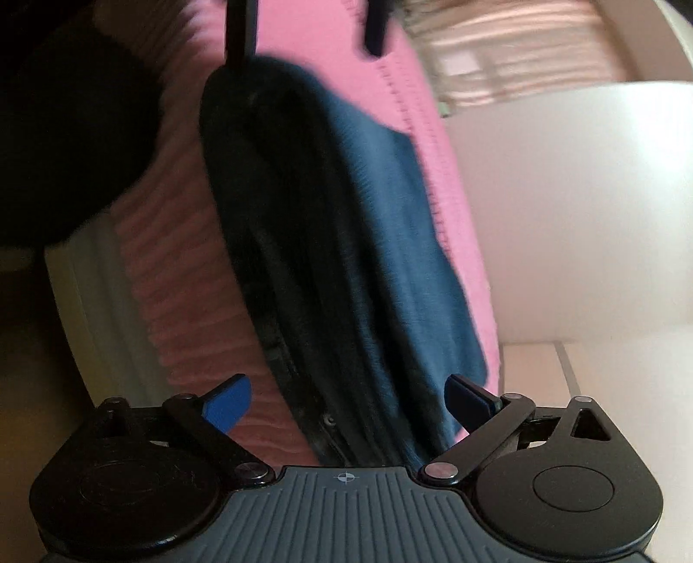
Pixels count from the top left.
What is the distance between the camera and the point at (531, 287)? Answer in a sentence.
The camera sees the point at (531, 287) at a depth of 4.6 feet.
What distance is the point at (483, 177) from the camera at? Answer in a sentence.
Looking through the camera, the point at (483, 177) is about 4.5 feet away.
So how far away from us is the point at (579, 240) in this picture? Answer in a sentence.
Measured from the camera, the point at (579, 240) is 4.1 feet away.
